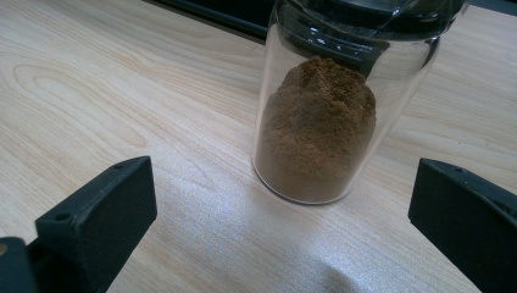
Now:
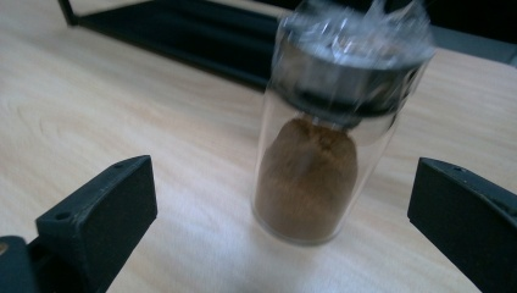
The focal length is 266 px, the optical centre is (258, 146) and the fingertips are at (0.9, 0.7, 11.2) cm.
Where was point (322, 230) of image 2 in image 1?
[331, 188]
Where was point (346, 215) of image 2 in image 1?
[359, 173]
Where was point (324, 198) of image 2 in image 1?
[336, 152]
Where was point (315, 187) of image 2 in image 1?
[325, 139]
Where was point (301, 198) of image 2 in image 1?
[309, 151]
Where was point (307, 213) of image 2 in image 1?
[315, 168]
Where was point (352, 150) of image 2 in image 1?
[371, 101]
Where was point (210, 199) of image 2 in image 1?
[205, 154]
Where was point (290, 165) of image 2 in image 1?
[297, 114]
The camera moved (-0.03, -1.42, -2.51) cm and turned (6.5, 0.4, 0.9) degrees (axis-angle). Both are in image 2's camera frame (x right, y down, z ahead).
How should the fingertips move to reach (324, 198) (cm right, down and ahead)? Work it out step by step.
In image 1: (336, 152)
Lens distortion: small
Without the rotation = (336, 152) rotated by (-6.5, -0.4, -0.9) degrees = (335, 181)
Parallax in y = 181 - 198 = -17 px
Pixels from centre = 181 - 146 = 35 px
Depth = (focal length * move down - pixels from centre * move ahead) / parallax = (266 * (-1.42) - 35 * (-2.51)) / (-17) = (-377.72 - (-87.85)) / (-17) = -289.87 / (-17) = 17.1 cm
Right of the camera = (x - centre x) * depth / focal length = (324 - 258) * 17.1 / 266 = 4.2 cm
Down from the camera = (y - centre y) * depth / focal length = (198 - 146) * 17.1 / 266 = 3.3 cm
From the fingertips = (right, down, depth) - fingertips = (4.2, 3.3, 17.1) - (0.9, 0.7, 11.2) = (3.3, 2.6, 5.9) cm
Would the fingertips close on that exact spot? no
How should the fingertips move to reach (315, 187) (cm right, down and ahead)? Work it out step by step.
In image 1: (325, 139)
Lens distortion: small
Without the rotation = (325, 139) rotated by (-6.5, -0.4, -0.9) degrees = (323, 168)
Parallax in y = 168 - 187 = -19 px
Pixels from centre = 168 - 146 = 22 px
Depth = (focal length * move down - pixels from centre * move ahead) / parallax = (266 * (-1.42) - 22 * (-2.51)) / (-19) = (-377.72 - (-55.22)) / (-19) = -322.5 / (-19) = 17.0 cm
Right of the camera = (x - centre x) * depth / focal length = (315 - 258) * 17.0 / 266 = 3.6 cm
Down from the camera = (y - centre y) * depth / focal length = (187 - 146) * 17.0 / 266 = 2.6 cm
From the fingertips = (right, down, depth) - fingertips = (3.6, 2.6, 17.0) - (0.9, 0.7, 11.2) = (2.7, 1.9, 5.8) cm
Would the fingertips close on that exact spot? no
